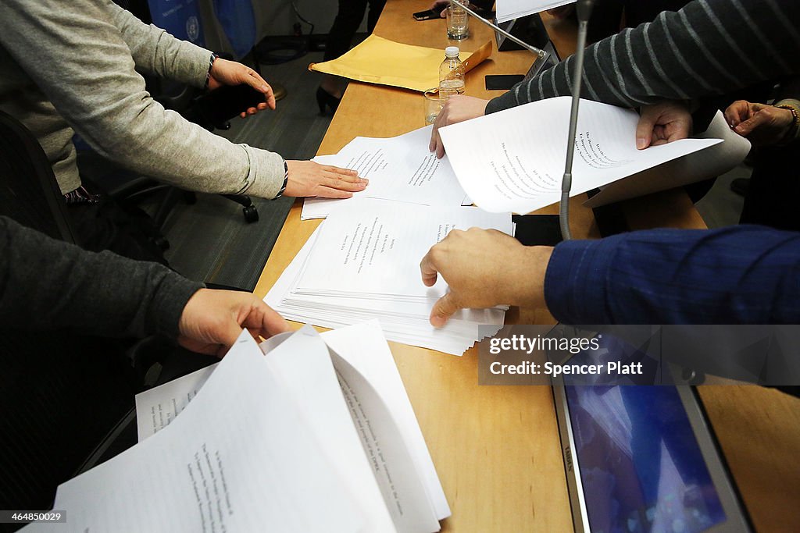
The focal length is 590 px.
Q1. Are the camera and the spot at pixel (606,95) separated by more than 0.3m? Return a boolean.
A1. true

Q2. How far into the scene is the black smartphone near (226,103), counting from the camera (metres)? Leave out the unit.
A2. 0.934

Q3. From this vantage point, how far off is the yellow envelope near (396,63) (metres)? Leave out the unit.
A3. 1.019

Q4. I want the one farther from the camera, the spot at pixel (311,381) or the spot at pixel (221,183).
A4. spot at pixel (221,183)

Q5. Can you tell how far the white paper document near (538,152) is from the camera (metres)? Leave out the unit.
A5. 0.640

Q6. What's the camera depth reading for the spot at pixel (667,316) (metres)? Leave out the unit.
A6. 0.473

Q7. Quick check: how far is the white paper document near (538,152) from the yellow envelope near (396,63) (metres)? Leave out the unit.
A7. 0.468

